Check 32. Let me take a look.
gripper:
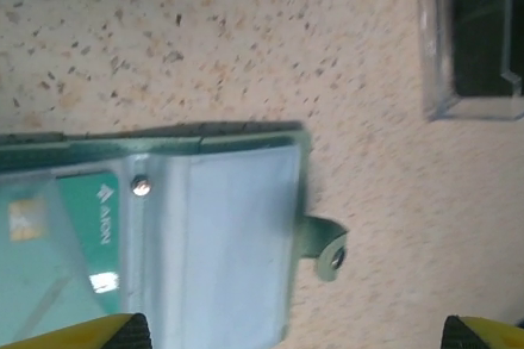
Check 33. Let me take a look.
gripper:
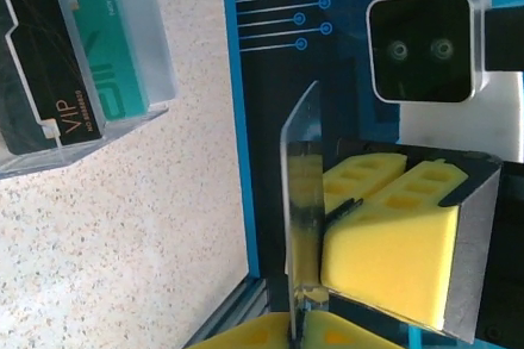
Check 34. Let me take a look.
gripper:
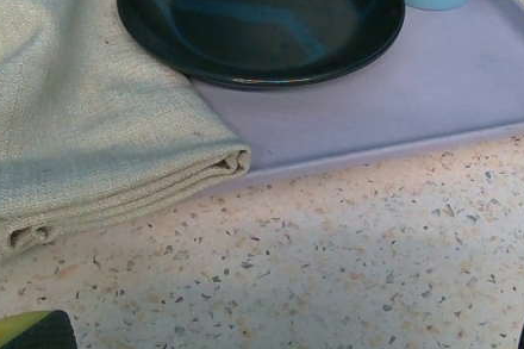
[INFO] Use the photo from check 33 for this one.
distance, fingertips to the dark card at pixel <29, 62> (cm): 23.1
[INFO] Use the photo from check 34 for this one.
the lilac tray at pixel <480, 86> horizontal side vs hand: right
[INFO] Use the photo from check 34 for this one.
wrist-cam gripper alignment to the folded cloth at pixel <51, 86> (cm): 9.6 left; 2.0 up
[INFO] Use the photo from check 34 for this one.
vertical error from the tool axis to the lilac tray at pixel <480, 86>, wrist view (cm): 0.2 up
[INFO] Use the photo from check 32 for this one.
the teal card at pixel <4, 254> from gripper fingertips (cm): 8.2
